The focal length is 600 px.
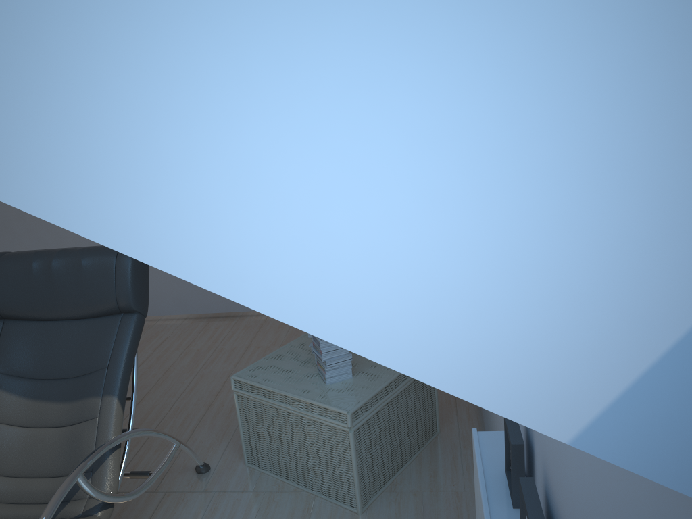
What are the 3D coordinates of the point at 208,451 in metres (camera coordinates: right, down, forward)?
(-0.74, 1.04, 3.23)

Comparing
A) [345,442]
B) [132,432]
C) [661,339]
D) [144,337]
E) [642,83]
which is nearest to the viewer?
[642,83]

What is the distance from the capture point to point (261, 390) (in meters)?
2.83

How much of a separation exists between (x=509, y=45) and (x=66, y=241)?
214 inches

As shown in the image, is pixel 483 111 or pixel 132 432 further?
pixel 132 432

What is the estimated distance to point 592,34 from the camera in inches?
13.3

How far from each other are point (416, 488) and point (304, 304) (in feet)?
8.56

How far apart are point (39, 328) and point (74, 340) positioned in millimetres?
191

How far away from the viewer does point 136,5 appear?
36 cm

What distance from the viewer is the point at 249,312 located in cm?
515

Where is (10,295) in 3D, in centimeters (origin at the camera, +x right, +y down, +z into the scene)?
(-146, 16, 260)

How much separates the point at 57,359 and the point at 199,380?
159cm

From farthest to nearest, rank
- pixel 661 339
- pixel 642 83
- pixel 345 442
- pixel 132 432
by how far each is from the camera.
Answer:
pixel 345 442
pixel 132 432
pixel 661 339
pixel 642 83

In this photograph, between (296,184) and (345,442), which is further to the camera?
(345,442)

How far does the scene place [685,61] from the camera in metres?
0.34

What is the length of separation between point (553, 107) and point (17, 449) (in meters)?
2.67

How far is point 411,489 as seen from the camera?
2.77m

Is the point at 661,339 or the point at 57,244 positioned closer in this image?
the point at 661,339

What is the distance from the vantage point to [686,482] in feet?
1.35

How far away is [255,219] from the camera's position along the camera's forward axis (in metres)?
0.39

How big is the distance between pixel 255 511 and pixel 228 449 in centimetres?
57

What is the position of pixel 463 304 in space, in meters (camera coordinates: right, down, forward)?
(0.08, 0.03, 0.39)

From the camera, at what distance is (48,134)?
395 mm
